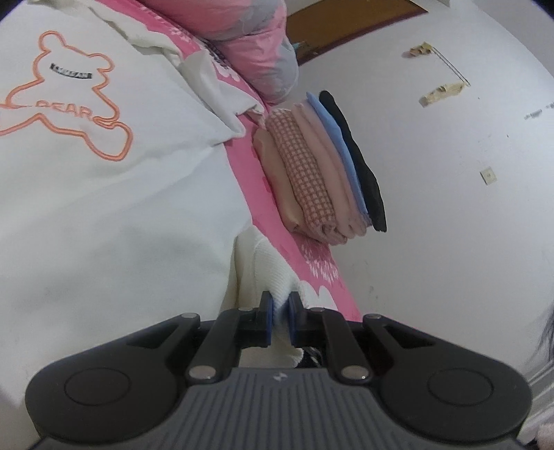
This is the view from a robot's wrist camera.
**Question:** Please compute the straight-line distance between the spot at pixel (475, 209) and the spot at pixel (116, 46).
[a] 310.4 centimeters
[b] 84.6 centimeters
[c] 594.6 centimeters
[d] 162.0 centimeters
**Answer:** d

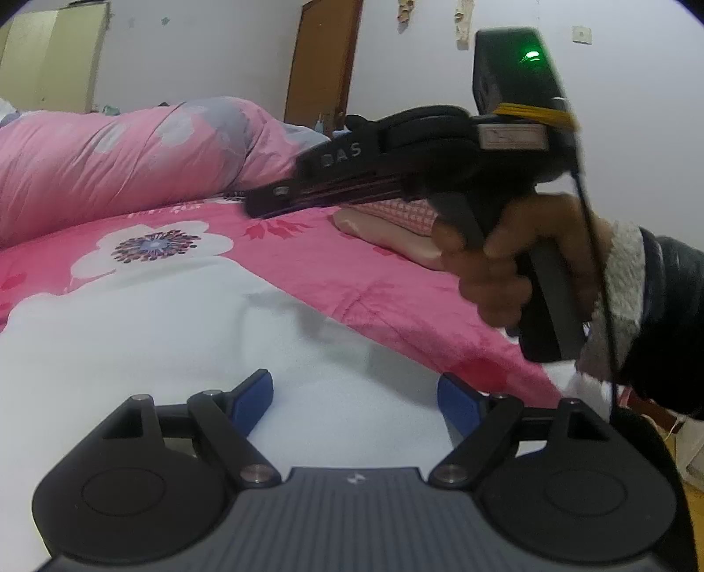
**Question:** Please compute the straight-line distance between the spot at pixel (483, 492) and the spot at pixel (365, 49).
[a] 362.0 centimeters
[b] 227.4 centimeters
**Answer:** b

